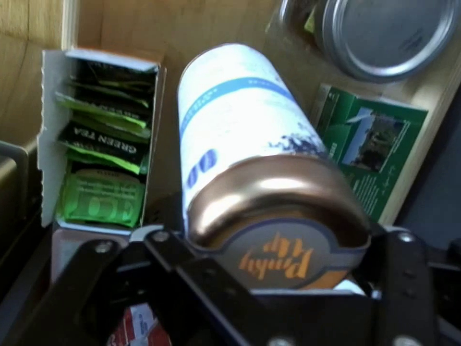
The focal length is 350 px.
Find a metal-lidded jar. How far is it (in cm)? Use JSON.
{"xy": [275, 217], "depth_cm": 11.1}
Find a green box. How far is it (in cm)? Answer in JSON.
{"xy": [369, 128], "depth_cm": 30.7}
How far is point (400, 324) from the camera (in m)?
0.074
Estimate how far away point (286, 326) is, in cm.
7.5
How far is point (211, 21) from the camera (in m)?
0.350
